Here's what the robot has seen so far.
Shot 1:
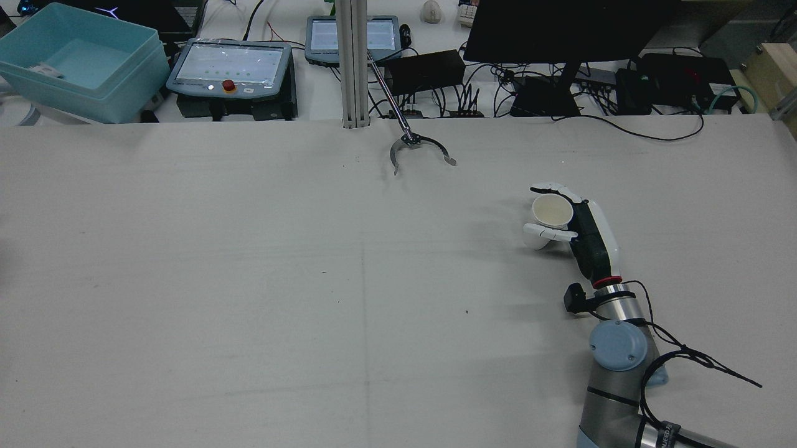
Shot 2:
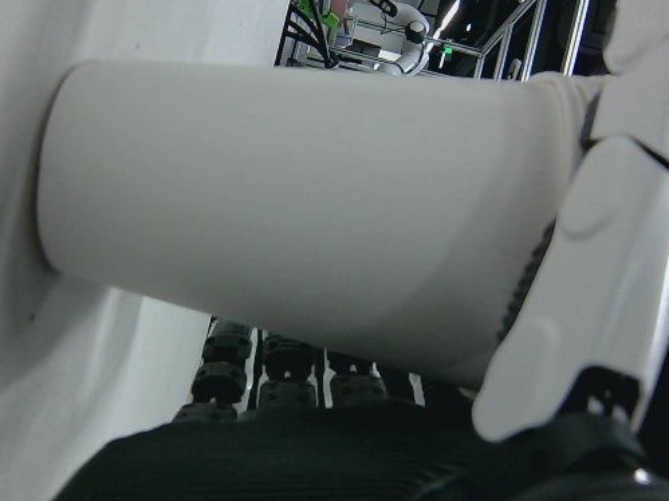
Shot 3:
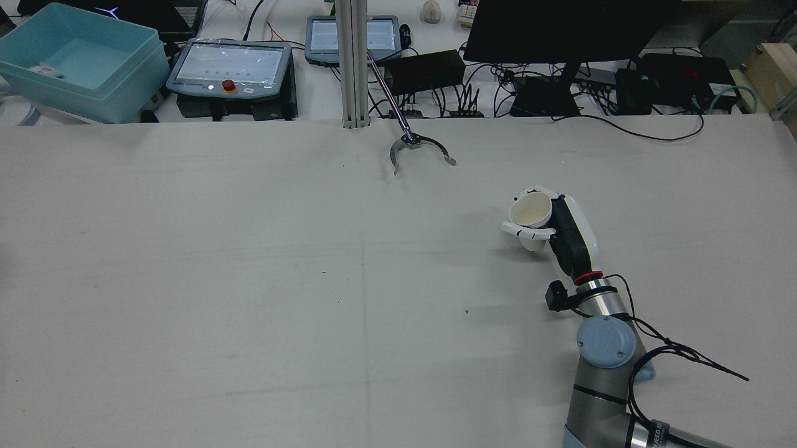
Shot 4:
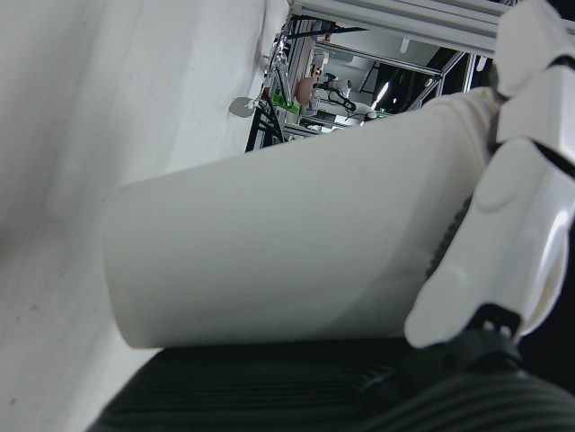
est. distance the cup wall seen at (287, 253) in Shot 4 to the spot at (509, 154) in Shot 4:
2.1 in
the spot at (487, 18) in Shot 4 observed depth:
21.0 in
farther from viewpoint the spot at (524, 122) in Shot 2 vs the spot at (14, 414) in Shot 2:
the spot at (14, 414) in Shot 2
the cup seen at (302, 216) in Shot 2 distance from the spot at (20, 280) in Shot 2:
2.6 in
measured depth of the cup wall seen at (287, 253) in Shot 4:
4.0 in
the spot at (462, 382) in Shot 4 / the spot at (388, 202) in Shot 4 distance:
1.8 in
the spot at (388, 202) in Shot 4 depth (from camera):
3.9 in
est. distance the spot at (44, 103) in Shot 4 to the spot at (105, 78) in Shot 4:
1.4 in
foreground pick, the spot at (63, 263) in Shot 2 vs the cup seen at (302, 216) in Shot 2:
the cup seen at (302, 216) in Shot 2
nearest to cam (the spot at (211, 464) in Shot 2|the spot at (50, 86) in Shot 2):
the spot at (211, 464) in Shot 2
